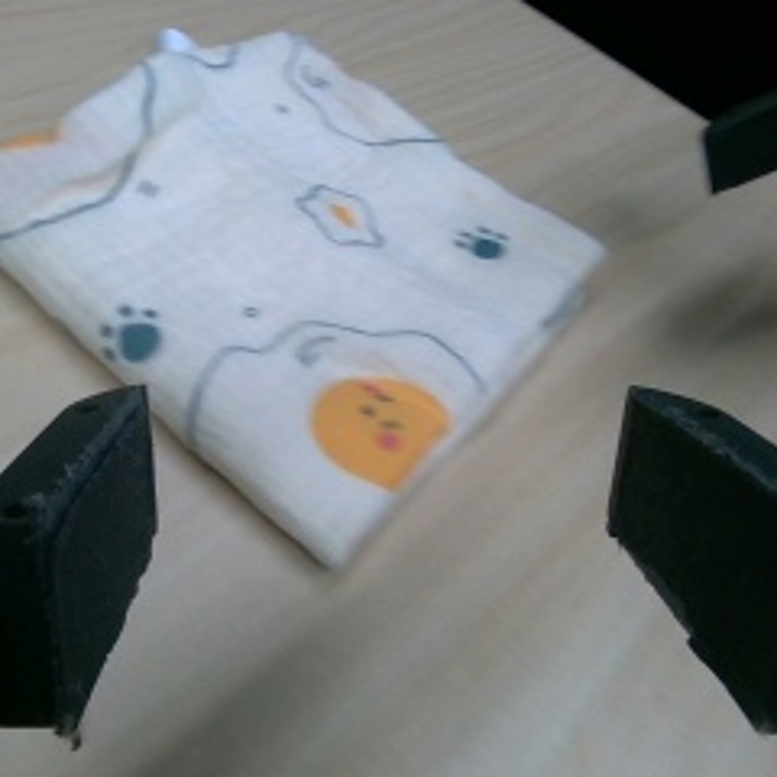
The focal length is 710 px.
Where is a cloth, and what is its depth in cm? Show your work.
Pixel: (296, 273)
Endpoints: (104, 90), (477, 420)
Size in pixels = √((477 − 104)² + (420 − 90)²) = 498 px
True size ≈ 14.9 cm
Depth = focal length × true size / size in pixels = 710 × 14.9 / 498 = 21.2 cm
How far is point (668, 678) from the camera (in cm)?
16.4
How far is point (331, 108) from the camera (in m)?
0.253
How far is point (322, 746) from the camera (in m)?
0.137
